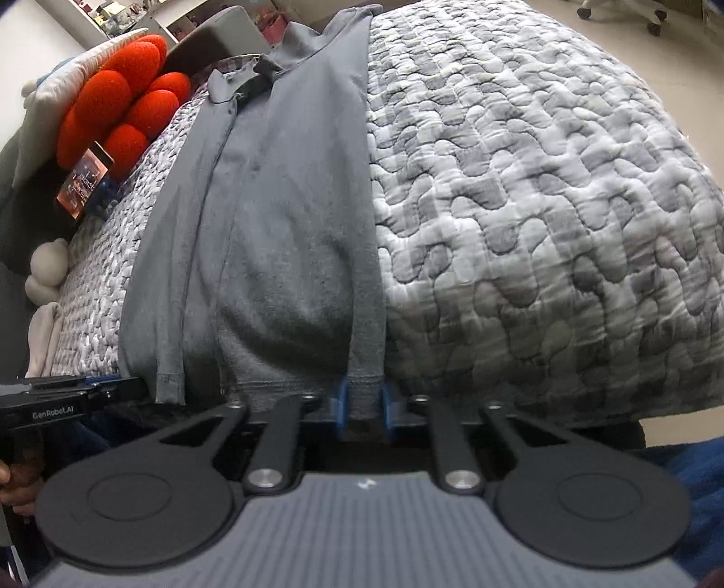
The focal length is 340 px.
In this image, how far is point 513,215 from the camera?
0.484 feet

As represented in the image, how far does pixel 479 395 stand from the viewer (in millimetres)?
157

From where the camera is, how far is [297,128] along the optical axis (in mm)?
262

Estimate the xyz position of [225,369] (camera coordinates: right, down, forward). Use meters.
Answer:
(-0.083, 0.041, 0.189)

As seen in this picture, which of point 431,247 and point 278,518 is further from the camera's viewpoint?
point 431,247

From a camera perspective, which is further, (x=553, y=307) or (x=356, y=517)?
(x=553, y=307)

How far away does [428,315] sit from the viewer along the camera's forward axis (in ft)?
0.506

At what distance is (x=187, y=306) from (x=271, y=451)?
19.7 cm

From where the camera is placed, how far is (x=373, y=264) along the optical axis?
16.6cm

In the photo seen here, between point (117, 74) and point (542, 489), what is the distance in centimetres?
82.8

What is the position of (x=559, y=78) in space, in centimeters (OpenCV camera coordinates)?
(14.0, -15.9, 17.1)

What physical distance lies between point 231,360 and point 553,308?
0.173 meters

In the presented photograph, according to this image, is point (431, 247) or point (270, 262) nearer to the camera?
point (431, 247)

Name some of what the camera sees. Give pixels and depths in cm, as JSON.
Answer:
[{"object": "red cushion", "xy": [132, 105], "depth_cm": 51.9}]

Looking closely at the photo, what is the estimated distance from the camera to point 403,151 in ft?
0.649

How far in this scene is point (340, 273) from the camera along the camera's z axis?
0.570ft

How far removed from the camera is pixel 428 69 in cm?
23.1

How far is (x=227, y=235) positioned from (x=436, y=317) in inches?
6.71
